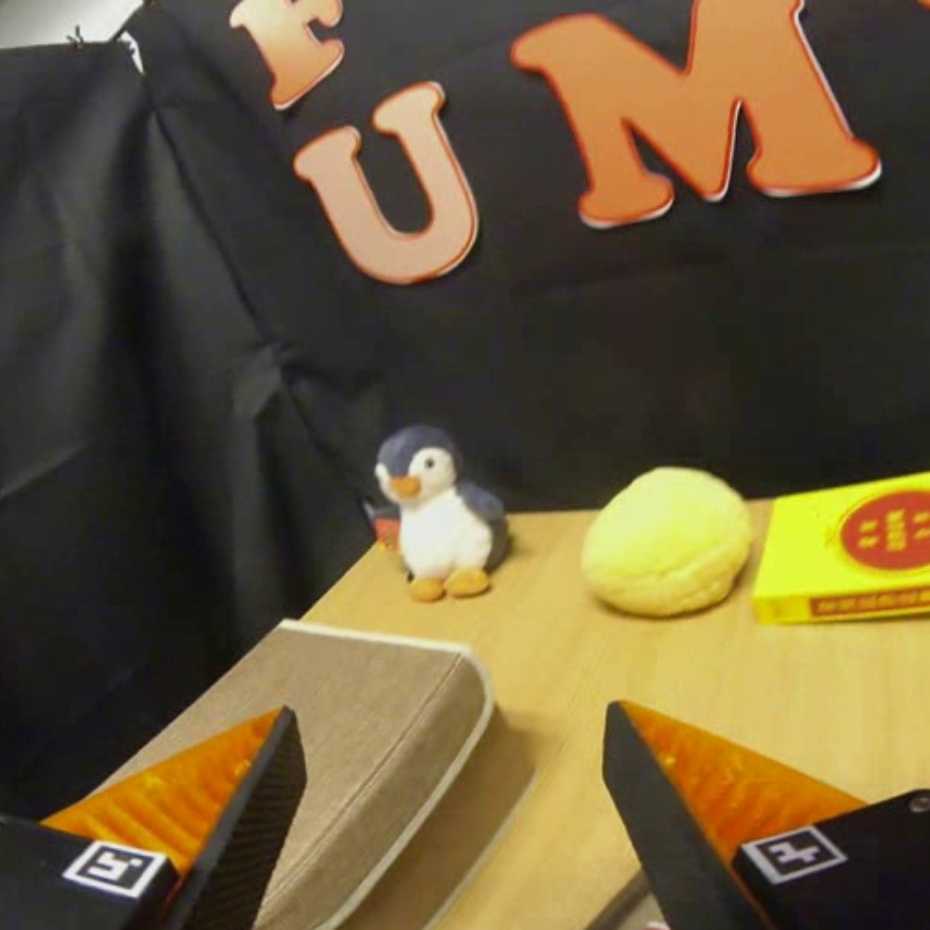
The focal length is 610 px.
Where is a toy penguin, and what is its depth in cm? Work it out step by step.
Pixel: (454, 519)
Opposite edges: (399, 523), (492, 496)
Size in pixels = √((492 − 399)² + (523 − 496)²) = 97 px
Real size ≈ 11.8 cm
Depth = focal length × real size ÷ size in pixels = 610 × 11.8 ÷ 97 = 74.2 cm
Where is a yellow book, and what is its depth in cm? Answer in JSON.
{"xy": [916, 541], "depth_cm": 44.3}
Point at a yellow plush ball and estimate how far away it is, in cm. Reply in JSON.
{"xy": [667, 541], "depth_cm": 54.1}
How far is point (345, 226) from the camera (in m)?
0.918
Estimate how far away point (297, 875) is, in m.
0.235
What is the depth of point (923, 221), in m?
0.472
